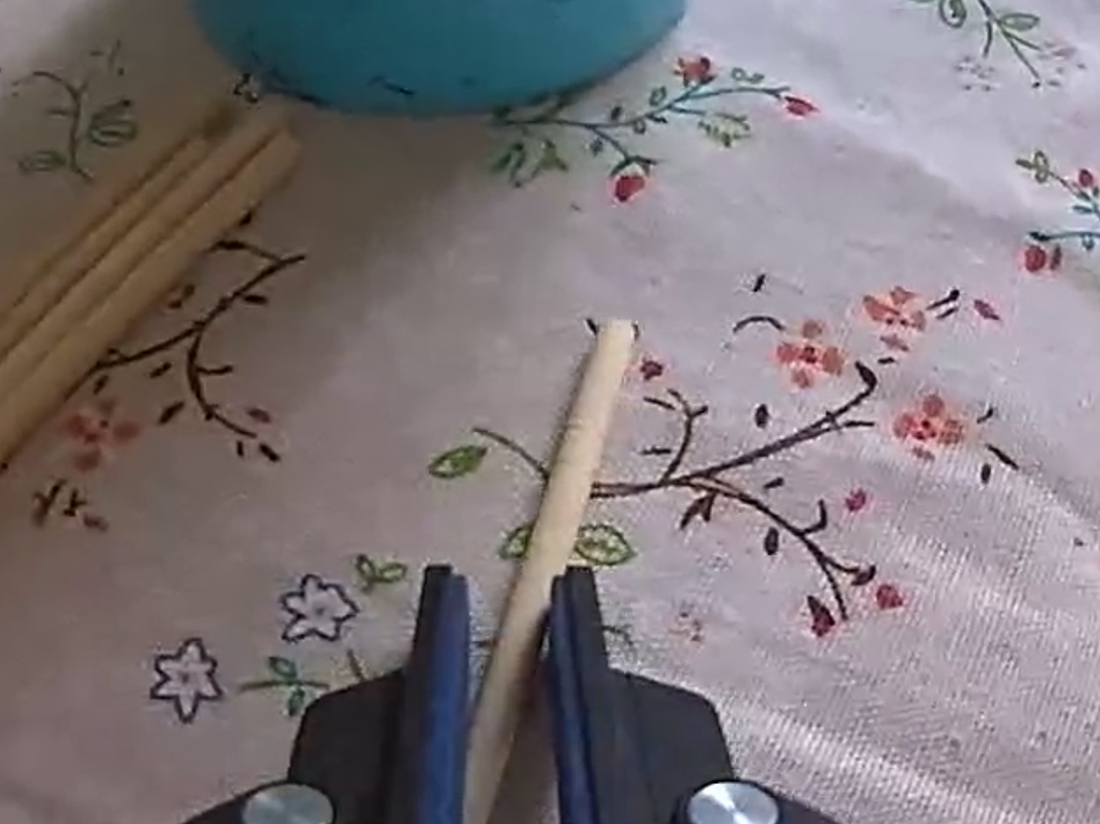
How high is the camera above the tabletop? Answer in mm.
126 millimetres

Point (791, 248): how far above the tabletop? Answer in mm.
0 millimetres

